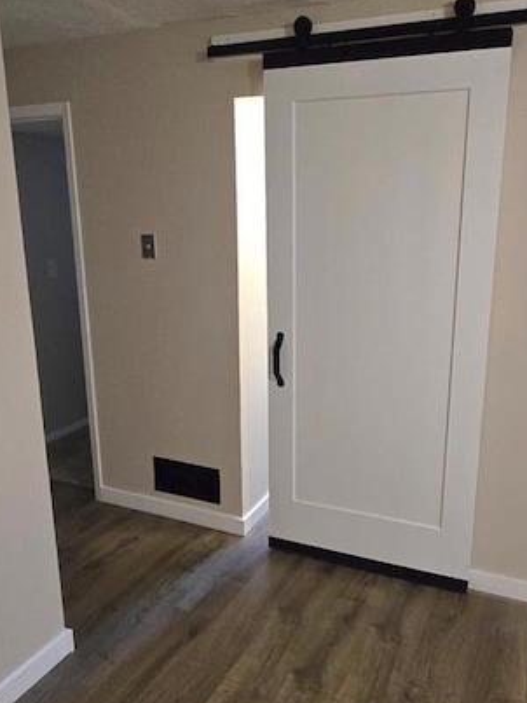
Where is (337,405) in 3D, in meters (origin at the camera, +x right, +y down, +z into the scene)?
(0.33, 0.23, 2.45)

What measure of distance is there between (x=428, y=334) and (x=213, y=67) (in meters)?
1.41

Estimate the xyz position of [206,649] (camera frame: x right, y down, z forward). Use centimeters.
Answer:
(-19, 108, 211)

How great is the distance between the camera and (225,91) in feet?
7.86

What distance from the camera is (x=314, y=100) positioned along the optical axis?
2180 millimetres

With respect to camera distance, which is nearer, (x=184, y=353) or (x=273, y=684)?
(x=273, y=684)

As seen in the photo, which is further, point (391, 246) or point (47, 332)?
point (47, 332)

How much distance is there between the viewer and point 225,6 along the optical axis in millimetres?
2238

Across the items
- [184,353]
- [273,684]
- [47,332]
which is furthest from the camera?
[47,332]

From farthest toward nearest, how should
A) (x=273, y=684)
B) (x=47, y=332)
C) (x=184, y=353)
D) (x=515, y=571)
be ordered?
(x=47, y=332) > (x=184, y=353) > (x=515, y=571) > (x=273, y=684)

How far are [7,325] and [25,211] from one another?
2.42 meters

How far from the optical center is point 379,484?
7.99 feet

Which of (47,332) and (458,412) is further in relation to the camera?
(47,332)

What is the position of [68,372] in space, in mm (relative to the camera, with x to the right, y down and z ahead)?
(-1410, 154, 4342)

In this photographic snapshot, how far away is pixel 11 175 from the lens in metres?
1.74

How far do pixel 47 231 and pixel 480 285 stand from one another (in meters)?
3.03

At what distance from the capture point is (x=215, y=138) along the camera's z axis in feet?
8.03

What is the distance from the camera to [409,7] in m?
2.03

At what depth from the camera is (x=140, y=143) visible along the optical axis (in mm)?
2600

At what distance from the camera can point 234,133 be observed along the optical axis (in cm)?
241

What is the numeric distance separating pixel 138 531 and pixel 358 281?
66.0 inches

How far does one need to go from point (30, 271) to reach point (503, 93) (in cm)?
316

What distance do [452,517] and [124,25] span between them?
2458mm
